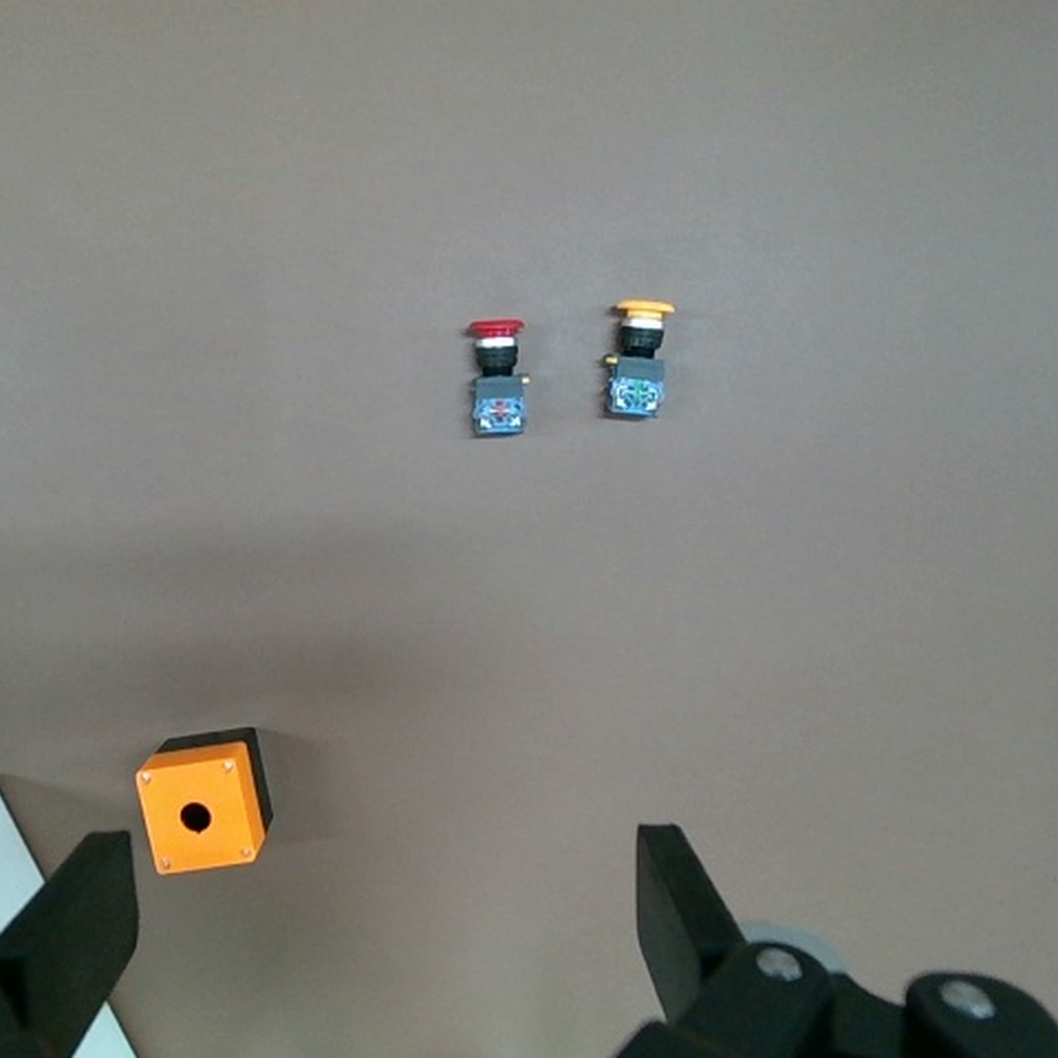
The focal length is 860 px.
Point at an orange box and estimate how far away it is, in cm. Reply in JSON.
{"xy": [203, 792], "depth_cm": 58.7}
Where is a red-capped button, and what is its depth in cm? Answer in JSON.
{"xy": [488, 329], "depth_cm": 57.6}
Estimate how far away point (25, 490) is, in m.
0.62
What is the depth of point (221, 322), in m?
0.60
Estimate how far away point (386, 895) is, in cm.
66.2
